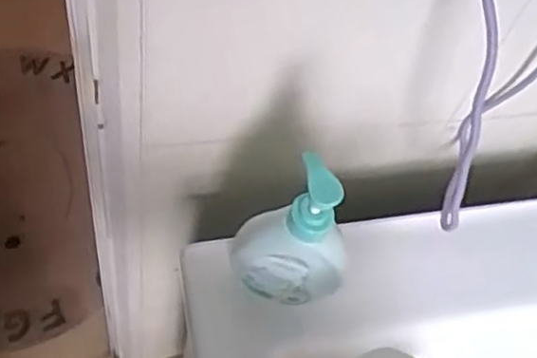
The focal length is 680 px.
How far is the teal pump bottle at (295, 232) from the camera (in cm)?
52.7
